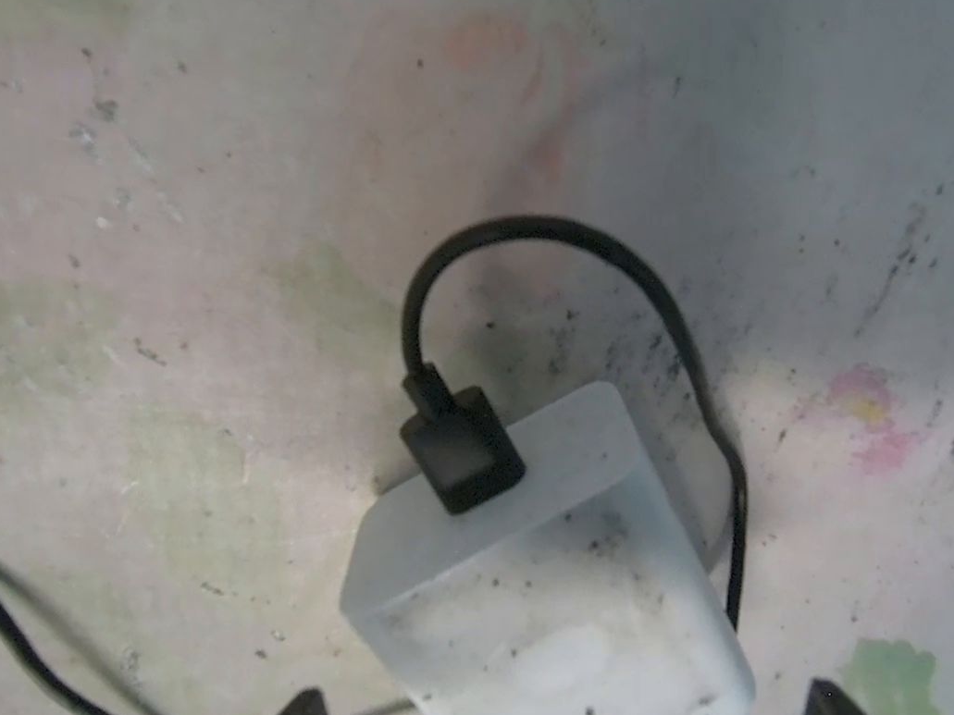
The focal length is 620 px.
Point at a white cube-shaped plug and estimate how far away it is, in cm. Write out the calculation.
Position in the image: (538, 615)
Edges: (401, 684), (690, 539)
Apparent size = sqrt((690 - 401)^2 + (684 - 539)^2) = 323 px
Actual size: about 5.2 cm
Depth = focal length * actual size / apparent size = 620 * 5.2 / 323 = 10.0 cm
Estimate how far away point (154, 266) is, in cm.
10.4
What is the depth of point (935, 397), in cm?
13.1
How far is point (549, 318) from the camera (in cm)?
11.5
